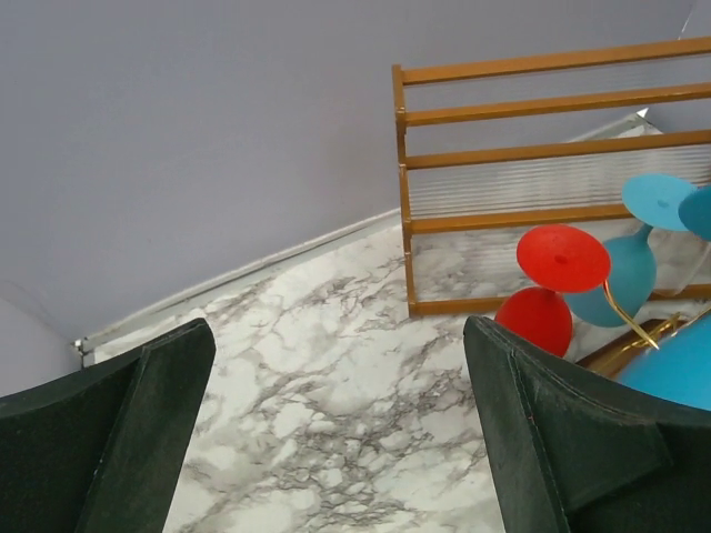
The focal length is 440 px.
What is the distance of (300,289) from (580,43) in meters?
0.609

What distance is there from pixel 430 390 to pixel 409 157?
1.097 ft

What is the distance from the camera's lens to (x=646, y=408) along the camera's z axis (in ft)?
0.235

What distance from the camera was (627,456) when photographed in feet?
0.201

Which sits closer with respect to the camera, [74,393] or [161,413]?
[74,393]

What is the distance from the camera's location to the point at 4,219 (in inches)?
21.52

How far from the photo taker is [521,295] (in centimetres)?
43.3

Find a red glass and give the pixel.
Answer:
(541,320)

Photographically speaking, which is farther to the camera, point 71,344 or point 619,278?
point 71,344

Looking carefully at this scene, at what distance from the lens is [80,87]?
18.67 inches

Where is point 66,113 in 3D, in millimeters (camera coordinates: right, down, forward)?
(-333, -180, 488)

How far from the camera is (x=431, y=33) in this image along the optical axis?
0.589 meters

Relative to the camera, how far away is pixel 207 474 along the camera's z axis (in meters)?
0.566

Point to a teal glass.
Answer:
[624,278]

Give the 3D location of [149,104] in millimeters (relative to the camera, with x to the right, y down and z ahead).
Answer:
(-251, -200, 516)

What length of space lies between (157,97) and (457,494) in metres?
0.594

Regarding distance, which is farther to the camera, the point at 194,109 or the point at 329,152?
the point at 329,152

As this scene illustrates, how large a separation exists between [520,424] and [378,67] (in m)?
0.589

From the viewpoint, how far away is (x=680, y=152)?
0.644 m
